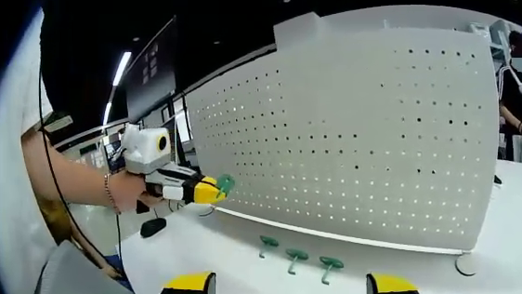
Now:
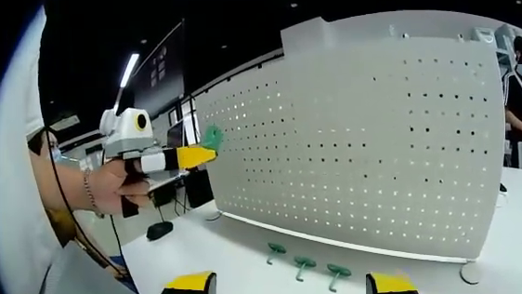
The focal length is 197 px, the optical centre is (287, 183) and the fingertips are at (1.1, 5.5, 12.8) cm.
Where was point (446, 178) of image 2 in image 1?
[439, 168]
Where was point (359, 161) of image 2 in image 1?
[350, 152]
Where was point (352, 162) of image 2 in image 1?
[343, 153]
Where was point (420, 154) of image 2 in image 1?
[412, 145]
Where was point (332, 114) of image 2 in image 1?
[324, 106]
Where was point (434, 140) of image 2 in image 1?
[426, 129]
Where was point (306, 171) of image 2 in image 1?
[296, 164]
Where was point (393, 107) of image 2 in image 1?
[384, 98]
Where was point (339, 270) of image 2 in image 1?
[332, 262]
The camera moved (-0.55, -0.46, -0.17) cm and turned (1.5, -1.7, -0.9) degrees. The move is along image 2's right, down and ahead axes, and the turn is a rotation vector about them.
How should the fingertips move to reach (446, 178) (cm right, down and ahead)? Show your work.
Same point in image 1: (439, 168)
Lens distortion: too large to triangulate
Depth ≈ 22.8 cm
Right of the camera ≈ 24.2 cm
Down from the camera ≈ -0.8 cm
From the fingertips = (right, down, depth) − fingertips = (24.2, -0.8, 22.8) − (1.1, 5.5, 12.8) = (23.1, -6.3, 10.0) cm
Would the fingertips close on that exact spot? no
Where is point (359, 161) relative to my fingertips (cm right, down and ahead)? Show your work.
Same point in image 1: (350, 152)
Lens distortion: small
With the camera's turn undone = (350, 152) rotated by (-1.5, 1.7, 0.9) degrees = (357, 158)
Parallax in y = 158 − 161 = -3 px, too small to triangulate
Depth ≈ 30.8 cm
Right of the camera ≈ 11.9 cm
Down from the camera ≈ -3.6 cm
From the fingertips = (right, down, depth) − fingertips = (11.9, -3.6, 30.8) − (1.1, 5.5, 12.8) = (10.8, -9.1, 18.0) cm
Would the fingertips close on that exact spot? no
